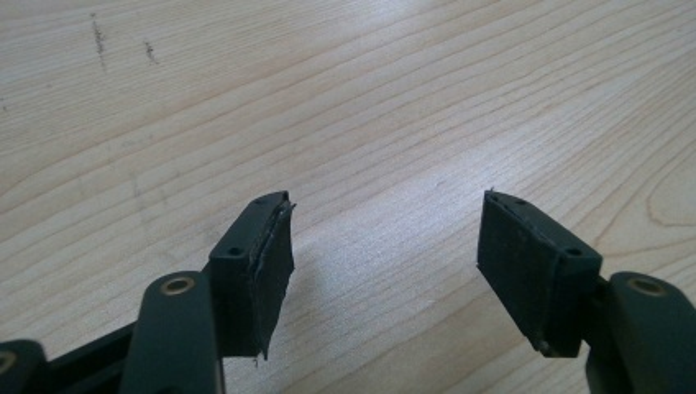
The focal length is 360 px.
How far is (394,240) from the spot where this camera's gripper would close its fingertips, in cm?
1.8

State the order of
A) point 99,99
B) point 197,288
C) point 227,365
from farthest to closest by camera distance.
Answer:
point 99,99 → point 227,365 → point 197,288

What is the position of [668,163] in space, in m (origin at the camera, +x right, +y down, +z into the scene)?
(0.127, -0.014, 0.140)

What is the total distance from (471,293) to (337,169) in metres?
0.07

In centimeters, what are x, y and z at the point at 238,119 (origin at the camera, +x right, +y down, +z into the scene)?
(-4.6, -3.3, 15.0)

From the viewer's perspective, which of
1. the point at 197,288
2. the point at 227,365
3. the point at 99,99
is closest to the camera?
the point at 197,288

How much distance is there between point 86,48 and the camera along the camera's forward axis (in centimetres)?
16.7

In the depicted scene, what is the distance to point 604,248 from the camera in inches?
4.96

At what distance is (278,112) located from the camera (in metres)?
0.15

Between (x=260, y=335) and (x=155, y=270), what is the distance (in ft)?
0.23

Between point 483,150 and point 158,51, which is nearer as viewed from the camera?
point 483,150

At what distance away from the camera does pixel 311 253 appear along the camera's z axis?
4.94 inches

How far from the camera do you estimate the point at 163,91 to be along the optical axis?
156mm

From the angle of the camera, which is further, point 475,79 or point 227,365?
point 475,79

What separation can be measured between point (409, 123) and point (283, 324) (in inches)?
3.61

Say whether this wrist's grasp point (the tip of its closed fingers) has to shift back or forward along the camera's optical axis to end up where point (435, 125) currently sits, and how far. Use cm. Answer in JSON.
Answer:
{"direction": "forward", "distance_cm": 3.5}

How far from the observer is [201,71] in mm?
161

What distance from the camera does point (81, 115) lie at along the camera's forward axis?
0.494ft

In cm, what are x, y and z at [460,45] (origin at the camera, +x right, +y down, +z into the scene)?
(5.3, -7.2, 16.8)

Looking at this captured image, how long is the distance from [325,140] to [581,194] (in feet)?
0.33

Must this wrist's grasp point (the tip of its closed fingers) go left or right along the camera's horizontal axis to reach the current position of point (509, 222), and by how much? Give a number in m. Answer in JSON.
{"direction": "right", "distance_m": 0.029}

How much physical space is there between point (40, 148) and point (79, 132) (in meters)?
0.02

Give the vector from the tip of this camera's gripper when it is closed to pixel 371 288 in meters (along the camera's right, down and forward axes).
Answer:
(-0.002, 0.023, 0.007)

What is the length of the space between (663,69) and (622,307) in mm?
159

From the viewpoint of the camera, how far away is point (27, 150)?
5.66 inches

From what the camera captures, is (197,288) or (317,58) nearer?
(197,288)

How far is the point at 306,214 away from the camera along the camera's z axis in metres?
0.13
